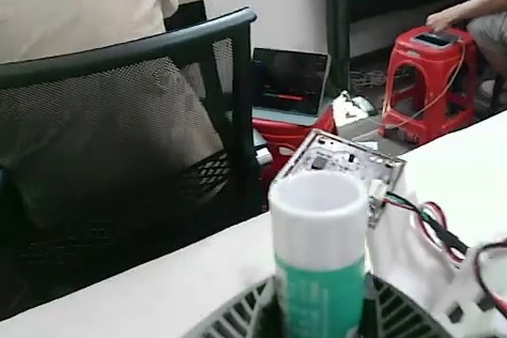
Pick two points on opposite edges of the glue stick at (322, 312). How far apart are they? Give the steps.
Actual size ~ 1.9 cm
Edge pixels: (282, 312), (360, 312)
Size in pixels = 360 - 282 = 78 px
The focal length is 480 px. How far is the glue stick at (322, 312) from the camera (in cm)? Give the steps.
Depth = focal length * actual size / size in pixels = 480 * 1.9 / 78 = 11.7 cm
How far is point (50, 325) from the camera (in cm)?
53.5
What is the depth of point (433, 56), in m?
1.899
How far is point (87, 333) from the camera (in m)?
0.523
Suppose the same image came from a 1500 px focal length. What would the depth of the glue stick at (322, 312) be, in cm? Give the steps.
Depth = focal length * actual size / size in pixels = 1500 * 1.9 / 78 = 36.5 cm
